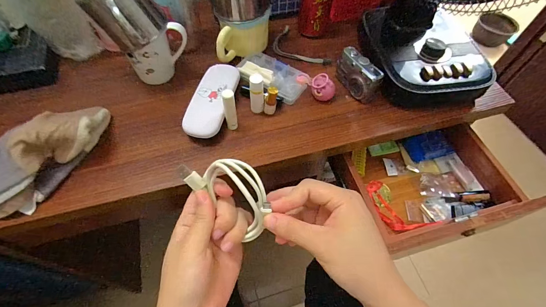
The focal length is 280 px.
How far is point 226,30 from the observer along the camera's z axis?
496mm

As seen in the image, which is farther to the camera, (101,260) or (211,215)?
(101,260)

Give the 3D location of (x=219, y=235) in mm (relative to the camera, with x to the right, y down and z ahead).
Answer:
(-49, 74, 256)

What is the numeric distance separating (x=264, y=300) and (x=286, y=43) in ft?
2.773

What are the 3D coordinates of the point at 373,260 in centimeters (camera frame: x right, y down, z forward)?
(7.8, 8.3, 22.0)

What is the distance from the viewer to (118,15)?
1.262 ft

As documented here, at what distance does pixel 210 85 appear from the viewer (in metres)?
0.469

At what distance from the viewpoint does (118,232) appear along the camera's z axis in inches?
25.98

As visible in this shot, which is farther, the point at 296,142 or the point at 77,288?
the point at 77,288

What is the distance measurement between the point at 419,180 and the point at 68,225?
0.729 meters

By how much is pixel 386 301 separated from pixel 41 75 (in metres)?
0.609

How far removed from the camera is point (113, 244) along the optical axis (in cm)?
65.5

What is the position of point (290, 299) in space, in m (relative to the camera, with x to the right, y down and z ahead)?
(0.063, 0.513, 0.995)

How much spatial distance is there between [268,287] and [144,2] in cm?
92.5

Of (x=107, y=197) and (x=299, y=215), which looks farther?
(x=107, y=197)

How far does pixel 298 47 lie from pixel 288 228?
44.7cm

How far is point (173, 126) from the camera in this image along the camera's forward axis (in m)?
0.476

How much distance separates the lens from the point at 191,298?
230mm

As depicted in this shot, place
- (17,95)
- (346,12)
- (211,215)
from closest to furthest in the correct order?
(211,215)
(17,95)
(346,12)

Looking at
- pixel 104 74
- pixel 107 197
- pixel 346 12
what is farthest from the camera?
pixel 346 12

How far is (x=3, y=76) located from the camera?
18.30 inches

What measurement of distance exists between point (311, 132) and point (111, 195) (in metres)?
0.317

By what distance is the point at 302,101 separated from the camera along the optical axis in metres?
0.506
